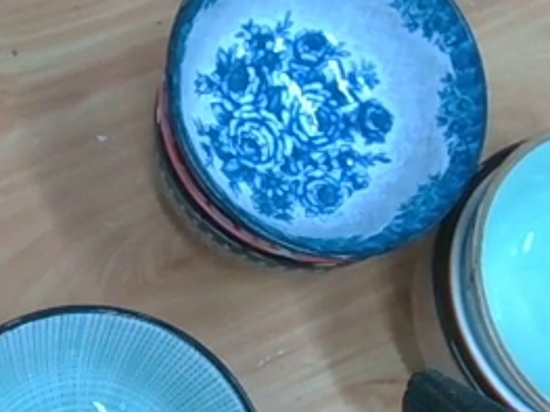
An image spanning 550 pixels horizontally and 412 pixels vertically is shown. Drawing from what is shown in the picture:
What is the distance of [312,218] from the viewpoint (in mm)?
348

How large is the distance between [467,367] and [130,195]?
15.5cm

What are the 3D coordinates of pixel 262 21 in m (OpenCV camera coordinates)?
(-0.007, -0.070, 0.357)

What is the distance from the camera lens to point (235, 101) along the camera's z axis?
1.167 feet

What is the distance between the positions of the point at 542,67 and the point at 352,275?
154 millimetres

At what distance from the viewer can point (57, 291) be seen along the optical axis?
36.6 centimetres

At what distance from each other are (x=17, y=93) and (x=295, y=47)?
0.124m

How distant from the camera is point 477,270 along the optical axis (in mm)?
327

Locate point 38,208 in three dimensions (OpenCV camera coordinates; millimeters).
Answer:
(-101, 1, 376)

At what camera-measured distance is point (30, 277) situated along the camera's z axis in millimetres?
365

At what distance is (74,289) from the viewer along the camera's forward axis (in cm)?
36.9

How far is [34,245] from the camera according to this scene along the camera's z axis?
0.370 m

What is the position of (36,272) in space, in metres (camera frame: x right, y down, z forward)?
(-0.100, 0.028, 0.366)

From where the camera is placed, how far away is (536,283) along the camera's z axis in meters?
0.371

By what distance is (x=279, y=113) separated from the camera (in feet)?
1.196
